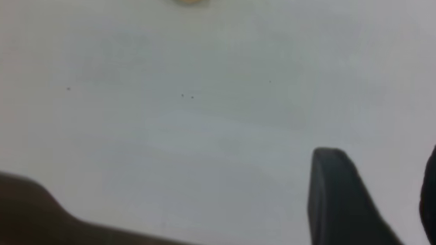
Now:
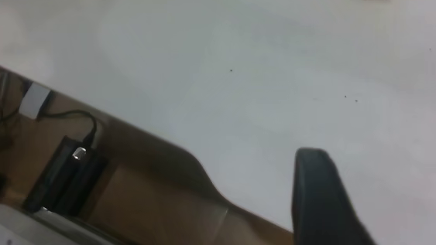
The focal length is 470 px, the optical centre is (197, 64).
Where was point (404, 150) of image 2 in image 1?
[239, 134]
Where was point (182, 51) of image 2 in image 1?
[13, 76]
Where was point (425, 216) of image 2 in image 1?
[266, 190]
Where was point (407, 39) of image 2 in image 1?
[228, 36]
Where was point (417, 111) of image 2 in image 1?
[245, 98]
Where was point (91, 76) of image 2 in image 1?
out of view
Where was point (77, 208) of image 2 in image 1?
out of view
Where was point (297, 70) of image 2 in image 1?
[135, 78]
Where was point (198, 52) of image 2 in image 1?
[31, 75]
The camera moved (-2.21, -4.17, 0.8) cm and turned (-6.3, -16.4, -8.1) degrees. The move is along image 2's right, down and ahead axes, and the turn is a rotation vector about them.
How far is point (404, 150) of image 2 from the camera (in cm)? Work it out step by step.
In image 1: (239, 134)
Lens distortion: small
Without the rotation = (239, 134) rotated by (6.3, 16.4, 8.1) degrees = (373, 100)
Shift in y = 100 - 150 = -50 px
Pixels from centre = 100 - 64 = 36 px
Depth = (focal length × move down - pixels from centre × move ahead) / shift = (470 × (-4.17) - 36 × 0.8) / (-50) = (-1959.9 - 28.8) / (-50) = -1988.7 / (-50) = 39.8 cm
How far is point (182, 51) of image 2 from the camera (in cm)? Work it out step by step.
In image 1: (13, 76)
Lens distortion: small
Without the rotation = (13, 76) rotated by (6.3, 16.4, 8.1) degrees = (159, 10)
Shift in y = 10 - 51 = -41 px
Pixels from centre = 10 - 64 = -54 px
Depth = (focal length × move down - pixels from centre × move ahead) / shift = (470 × (-4.17) - (-54) × 0.8) / (-41) = (-1959.9 - (-43.2)) / (-41) = -1916.7 / (-41) = 46.7 cm
